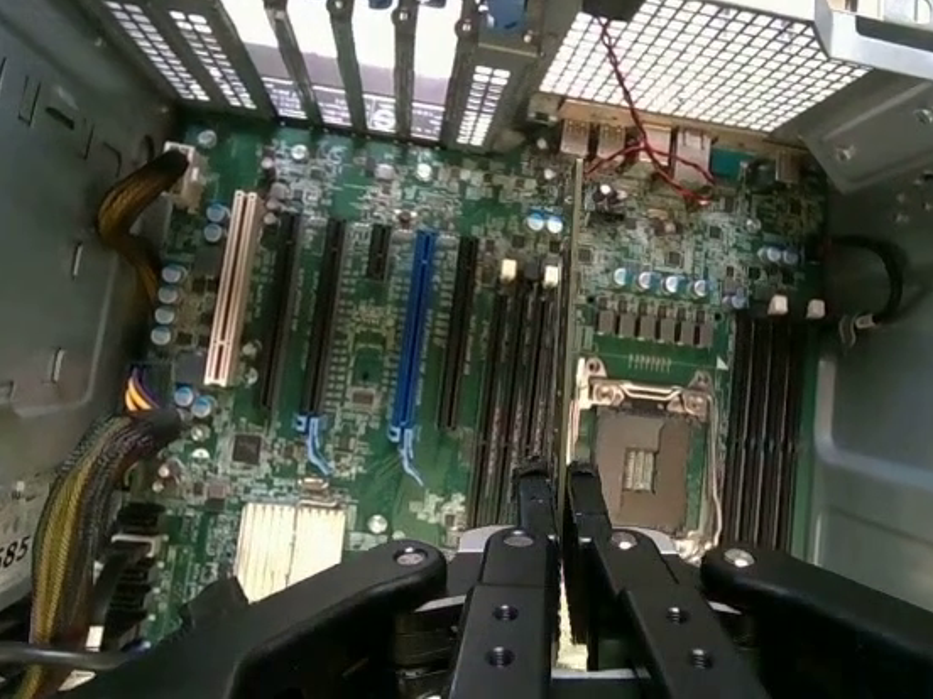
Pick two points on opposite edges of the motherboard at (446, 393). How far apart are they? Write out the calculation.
Real size ≈ 26.8 cm
Edges: (138, 377), (729, 409)
Size in pixels = √((729 − 138)² + (409 − 377)²) = 592 px
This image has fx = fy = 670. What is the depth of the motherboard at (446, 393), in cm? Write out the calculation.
Depth = focal length × real size / size in pixels = 670 × 26.8 / 592 = 30.3 cm
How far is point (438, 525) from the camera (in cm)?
30.5
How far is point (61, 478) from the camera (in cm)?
20.7
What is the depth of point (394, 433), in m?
0.298
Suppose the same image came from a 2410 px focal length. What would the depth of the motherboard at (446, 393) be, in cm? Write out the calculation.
Depth = focal length × real size / size in pixels = 2410 × 26.8 / 592 = 109.1 cm
